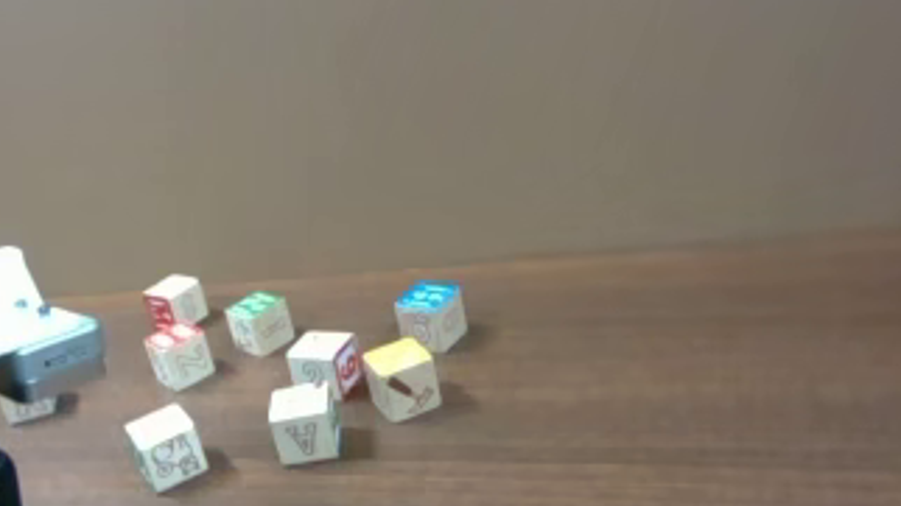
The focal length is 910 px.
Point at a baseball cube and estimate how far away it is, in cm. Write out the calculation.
Position in the image: (401, 367)
Opposite edges: (391, 345), (414, 414)
Apparent size = sqrt((414 - 391)**2 + (414 - 345)**2) = 73 px
True size ~ 3.8 cm
Distance = focal length * true size / apparent size = 910 * 3.8 / 73 = 47.4 cm
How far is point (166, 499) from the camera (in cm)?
45.8
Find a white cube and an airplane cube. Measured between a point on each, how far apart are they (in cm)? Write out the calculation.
White cube: pixel (163, 437), depth ~ 45.6 cm
Airplane cube: pixel (325, 353), depth ~ 50.1 cm
Difference across the image ~ 9.1 cm
Depth difference = 50.1 - 45.6 = 4.5 cm
Distance = sqrt(difference across the image**2 + depth difference**2) = sqrt(9.1**2 + 4.5**2) = 10.2 cm
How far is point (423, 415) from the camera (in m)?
0.476
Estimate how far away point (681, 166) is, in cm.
56.8
